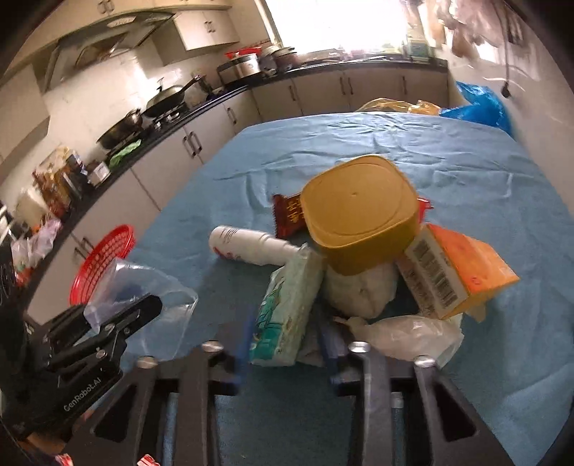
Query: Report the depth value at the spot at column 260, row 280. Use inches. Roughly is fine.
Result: The spot at column 260, row 280 lies at roughly 8in from the camera.
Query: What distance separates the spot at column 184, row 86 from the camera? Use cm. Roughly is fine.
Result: The depth of the spot at column 184, row 86 is 96cm.
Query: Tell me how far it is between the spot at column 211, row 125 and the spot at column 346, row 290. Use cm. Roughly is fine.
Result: The direct distance between the spot at column 211, row 125 and the spot at column 346, row 290 works out to 135cm.
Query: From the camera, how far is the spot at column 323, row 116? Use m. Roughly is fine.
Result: In camera coordinates, the spot at column 323, row 116 has a depth of 0.45m.
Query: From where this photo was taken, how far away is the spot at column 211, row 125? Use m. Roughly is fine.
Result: Measured from the camera, the spot at column 211, row 125 is 1.13m away.
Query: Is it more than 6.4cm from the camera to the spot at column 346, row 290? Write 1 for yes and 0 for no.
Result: 1
